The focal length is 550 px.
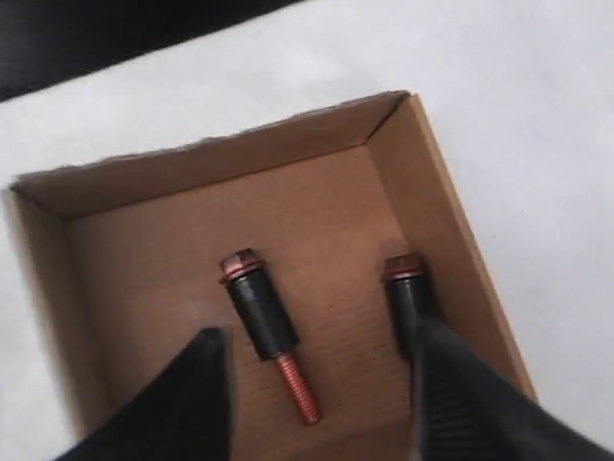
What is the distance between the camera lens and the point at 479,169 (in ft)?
0.96

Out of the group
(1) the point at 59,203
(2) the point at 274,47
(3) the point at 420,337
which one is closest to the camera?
(3) the point at 420,337

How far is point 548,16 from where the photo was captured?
317 millimetres

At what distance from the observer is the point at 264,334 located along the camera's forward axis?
0.798 ft

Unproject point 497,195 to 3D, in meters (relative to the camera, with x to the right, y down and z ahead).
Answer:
(0.101, -0.019, 0.293)

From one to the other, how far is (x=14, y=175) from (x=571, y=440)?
0.25 metres

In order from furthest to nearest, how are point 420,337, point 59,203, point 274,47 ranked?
1. point 274,47
2. point 59,203
3. point 420,337

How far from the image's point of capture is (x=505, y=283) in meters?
0.28

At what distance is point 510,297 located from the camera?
0.28m

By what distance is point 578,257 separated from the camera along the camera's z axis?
11.54 inches

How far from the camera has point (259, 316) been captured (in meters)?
0.25

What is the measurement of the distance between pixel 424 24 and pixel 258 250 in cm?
15.9

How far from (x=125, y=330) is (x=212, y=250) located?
0.05 meters

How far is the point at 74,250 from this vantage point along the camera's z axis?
251 mm

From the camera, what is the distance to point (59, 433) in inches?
9.26

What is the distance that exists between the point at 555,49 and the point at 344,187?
0.15 m

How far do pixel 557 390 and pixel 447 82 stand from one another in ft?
0.55

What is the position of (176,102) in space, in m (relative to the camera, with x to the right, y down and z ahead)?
(-0.064, -0.063, 0.274)

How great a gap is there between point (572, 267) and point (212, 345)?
24.4 cm

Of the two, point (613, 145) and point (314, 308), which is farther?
point (613, 145)

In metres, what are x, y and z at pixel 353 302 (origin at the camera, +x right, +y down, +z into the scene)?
(0.022, 0.034, 0.266)

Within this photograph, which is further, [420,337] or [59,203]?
[59,203]

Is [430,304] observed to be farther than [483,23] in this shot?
No
